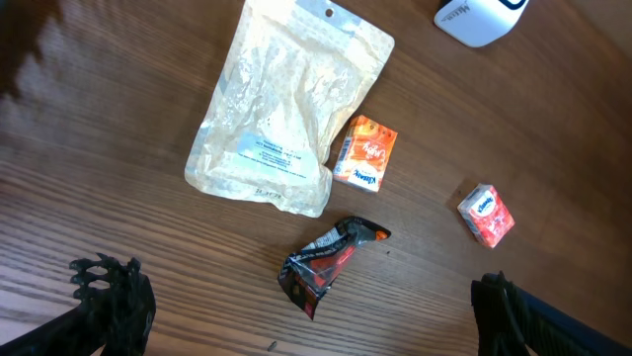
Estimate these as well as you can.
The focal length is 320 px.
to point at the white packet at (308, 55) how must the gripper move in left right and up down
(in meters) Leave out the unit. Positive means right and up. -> -0.009, 0.041
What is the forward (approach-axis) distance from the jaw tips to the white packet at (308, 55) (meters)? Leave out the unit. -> 0.275
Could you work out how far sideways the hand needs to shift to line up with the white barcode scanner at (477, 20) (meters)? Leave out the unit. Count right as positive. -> 0.195
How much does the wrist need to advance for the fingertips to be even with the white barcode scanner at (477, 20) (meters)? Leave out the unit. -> 0.363
